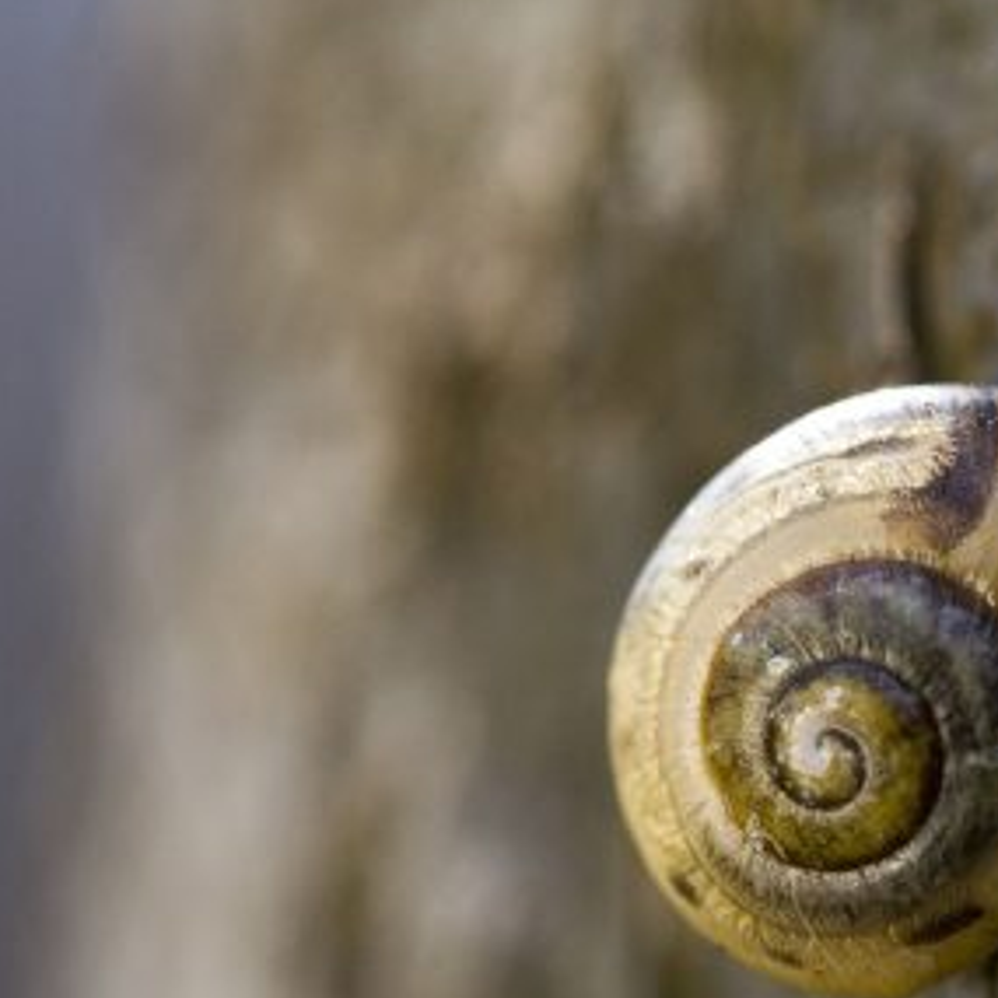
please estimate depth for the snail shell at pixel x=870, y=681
About 3.8 inches.
